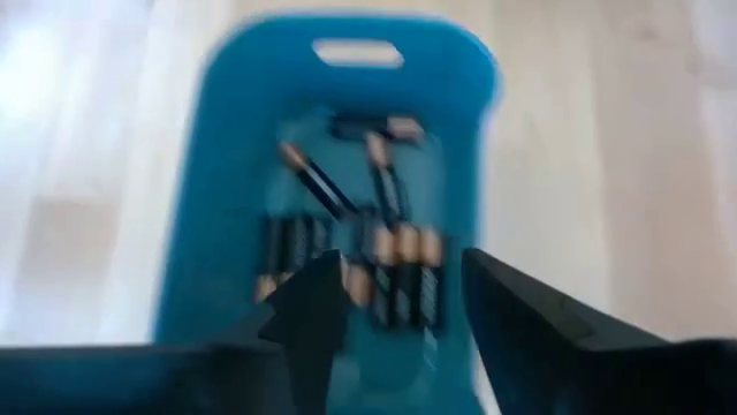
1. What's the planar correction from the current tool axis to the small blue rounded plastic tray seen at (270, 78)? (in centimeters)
Left 5.0 centimeters, up 5.0 centimeters
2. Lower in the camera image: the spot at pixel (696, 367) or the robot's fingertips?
The spot at pixel (696, 367)
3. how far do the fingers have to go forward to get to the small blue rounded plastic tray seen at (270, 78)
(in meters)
Roughly 0.065 meters
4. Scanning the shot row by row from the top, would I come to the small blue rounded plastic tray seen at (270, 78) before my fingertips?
Yes
